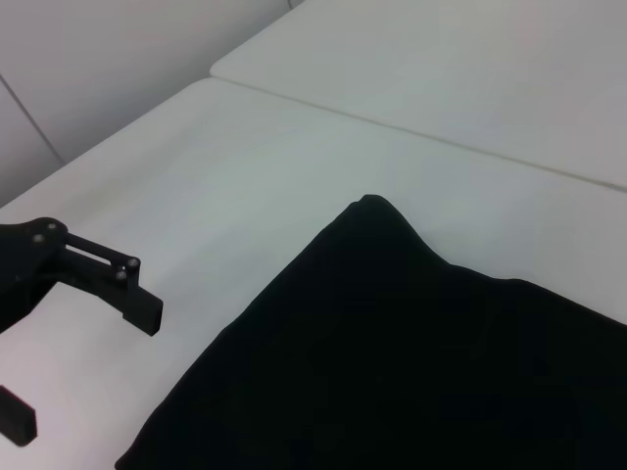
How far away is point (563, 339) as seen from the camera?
32.0 centimetres

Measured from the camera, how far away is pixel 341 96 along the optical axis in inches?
24.05

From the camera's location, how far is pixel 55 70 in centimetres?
72.7

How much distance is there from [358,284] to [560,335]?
12.9 cm

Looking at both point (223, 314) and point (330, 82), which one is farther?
point (330, 82)

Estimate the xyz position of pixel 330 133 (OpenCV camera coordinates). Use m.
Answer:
(0.011, -0.098, 0.562)

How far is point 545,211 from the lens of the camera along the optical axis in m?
0.396

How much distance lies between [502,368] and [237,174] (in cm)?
32.7

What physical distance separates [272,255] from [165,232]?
0.420 feet

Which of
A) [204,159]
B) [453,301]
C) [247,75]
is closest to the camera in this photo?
[453,301]

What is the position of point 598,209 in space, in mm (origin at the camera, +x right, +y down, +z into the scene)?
(178, -18, 383)

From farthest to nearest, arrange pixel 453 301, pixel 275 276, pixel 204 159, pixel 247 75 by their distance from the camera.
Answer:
1. pixel 247 75
2. pixel 204 159
3. pixel 275 276
4. pixel 453 301

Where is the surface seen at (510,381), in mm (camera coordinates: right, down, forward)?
(100, 75, 311)

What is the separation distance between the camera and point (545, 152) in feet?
1.445

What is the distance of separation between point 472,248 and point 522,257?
3.2 centimetres

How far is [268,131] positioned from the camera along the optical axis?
60.8 centimetres

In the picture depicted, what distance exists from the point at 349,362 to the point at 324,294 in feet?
0.197

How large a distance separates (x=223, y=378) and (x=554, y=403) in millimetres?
192

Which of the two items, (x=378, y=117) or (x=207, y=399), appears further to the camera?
(x=378, y=117)

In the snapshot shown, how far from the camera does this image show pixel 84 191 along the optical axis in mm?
645

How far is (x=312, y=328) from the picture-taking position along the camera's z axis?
0.380 metres

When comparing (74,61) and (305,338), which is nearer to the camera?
(305,338)

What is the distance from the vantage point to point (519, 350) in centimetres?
32.3
